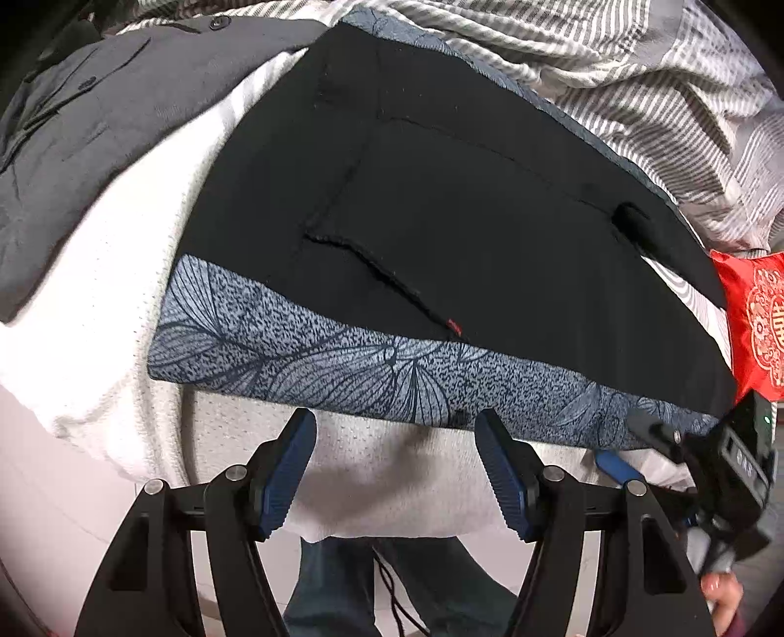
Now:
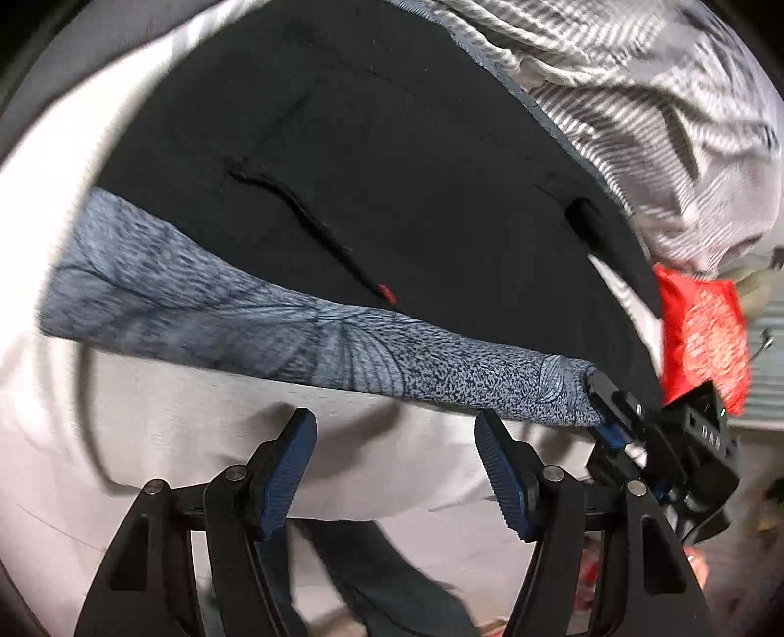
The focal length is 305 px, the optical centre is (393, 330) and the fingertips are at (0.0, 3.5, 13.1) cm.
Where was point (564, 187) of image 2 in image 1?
[605, 196]
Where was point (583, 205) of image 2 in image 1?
[627, 210]
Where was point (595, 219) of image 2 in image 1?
[641, 221]
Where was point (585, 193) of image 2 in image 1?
[626, 196]
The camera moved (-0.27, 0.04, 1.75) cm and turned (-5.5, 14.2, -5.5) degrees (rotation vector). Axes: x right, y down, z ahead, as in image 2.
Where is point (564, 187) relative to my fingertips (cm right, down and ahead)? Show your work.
In image 1: (605, 196)
Lens distortion: too large to triangulate
Depth ≈ 20.9 cm
Right of the camera ≈ 14.5 cm
Down from the camera ≈ -12.1 cm
Offset = (right, down, depth) - fingertips = (14.5, -12.1, 20.9) - (0.0, 3.5, 13.1) = (14.5, -15.6, 7.8) cm
Between the fingers? no
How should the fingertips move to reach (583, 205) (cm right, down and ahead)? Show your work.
In image 1: (627, 210)
Lens distortion: too large to triangulate
Depth ≈ 21.9 cm
Right of the camera ≈ 17.2 cm
Down from the camera ≈ -11.3 cm
Offset = (right, down, depth) - fingertips = (17.2, -11.3, 21.9) - (0.0, 3.5, 13.1) = (17.2, -14.8, 8.8) cm
Between the fingers? no
